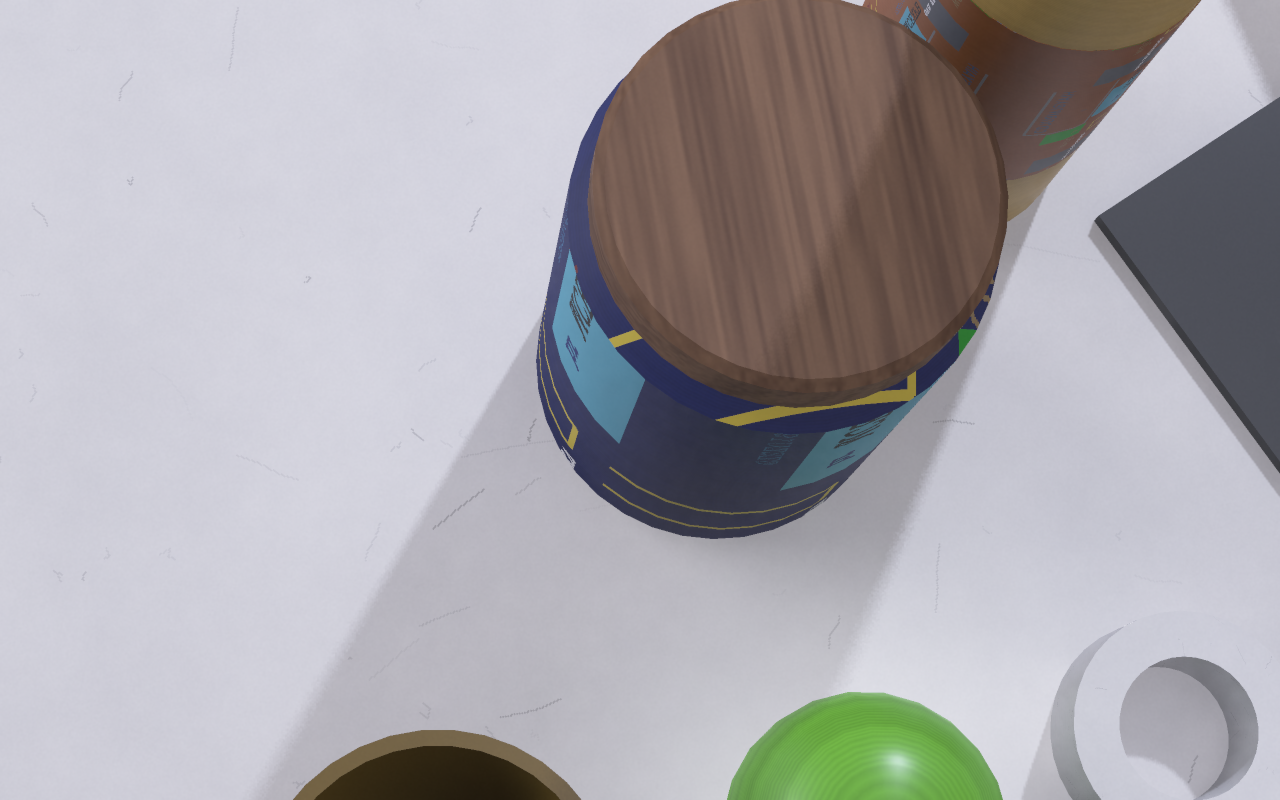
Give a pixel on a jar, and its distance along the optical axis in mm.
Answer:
(765, 262), 394 mm

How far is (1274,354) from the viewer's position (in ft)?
1.76

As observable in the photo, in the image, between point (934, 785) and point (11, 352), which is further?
point (11, 352)

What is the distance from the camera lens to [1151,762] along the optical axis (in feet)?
1.69

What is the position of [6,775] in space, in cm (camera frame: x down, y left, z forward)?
(8.2, 13.9, 48.9)

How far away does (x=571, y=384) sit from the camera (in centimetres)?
46.2

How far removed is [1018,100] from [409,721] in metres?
0.19

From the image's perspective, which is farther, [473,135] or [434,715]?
[473,135]

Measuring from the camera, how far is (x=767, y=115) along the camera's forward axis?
40.1cm

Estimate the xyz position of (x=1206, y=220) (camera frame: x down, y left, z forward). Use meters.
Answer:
(-0.044, -0.138, 0.544)

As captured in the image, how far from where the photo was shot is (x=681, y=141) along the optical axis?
39.8 cm

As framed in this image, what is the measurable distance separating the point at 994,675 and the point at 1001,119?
0.433ft

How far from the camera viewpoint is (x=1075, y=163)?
1.802 ft

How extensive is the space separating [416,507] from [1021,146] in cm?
15.9

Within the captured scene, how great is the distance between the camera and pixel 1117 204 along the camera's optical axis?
543 mm

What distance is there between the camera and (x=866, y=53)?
406 millimetres

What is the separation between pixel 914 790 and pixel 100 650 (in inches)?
7.21
